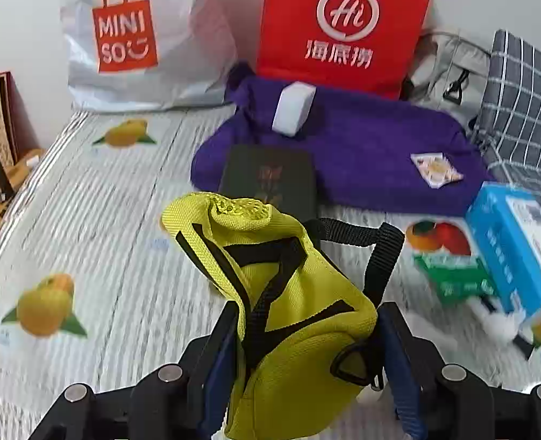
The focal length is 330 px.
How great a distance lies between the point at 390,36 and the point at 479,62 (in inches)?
6.29

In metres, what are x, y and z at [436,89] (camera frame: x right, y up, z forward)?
(0.264, 0.216, 0.458)

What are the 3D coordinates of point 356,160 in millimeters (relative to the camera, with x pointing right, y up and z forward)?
(104, 73, 391)

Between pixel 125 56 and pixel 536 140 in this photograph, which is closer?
pixel 125 56

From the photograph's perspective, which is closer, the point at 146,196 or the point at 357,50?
the point at 146,196

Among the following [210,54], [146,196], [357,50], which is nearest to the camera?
[146,196]

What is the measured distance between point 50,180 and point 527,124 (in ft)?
2.276

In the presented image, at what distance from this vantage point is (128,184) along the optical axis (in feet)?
1.092

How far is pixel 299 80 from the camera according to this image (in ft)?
1.496

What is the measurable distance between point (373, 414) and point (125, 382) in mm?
179

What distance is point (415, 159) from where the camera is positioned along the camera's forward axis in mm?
410

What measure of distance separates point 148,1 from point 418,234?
39.2cm

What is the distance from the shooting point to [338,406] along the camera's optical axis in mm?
105

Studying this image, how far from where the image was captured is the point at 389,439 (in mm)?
186

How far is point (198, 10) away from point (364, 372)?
385mm

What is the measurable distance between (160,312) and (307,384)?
0.579 ft

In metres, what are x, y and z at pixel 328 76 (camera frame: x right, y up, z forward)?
(0.080, 0.211, 0.449)

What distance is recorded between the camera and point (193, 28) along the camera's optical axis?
1.080ft

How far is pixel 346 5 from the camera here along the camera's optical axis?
366 millimetres

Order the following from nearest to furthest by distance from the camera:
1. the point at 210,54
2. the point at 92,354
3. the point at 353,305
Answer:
the point at 353,305
the point at 92,354
the point at 210,54

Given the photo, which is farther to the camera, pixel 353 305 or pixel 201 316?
pixel 201 316

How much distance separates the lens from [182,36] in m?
0.330

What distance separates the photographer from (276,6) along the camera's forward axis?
377mm
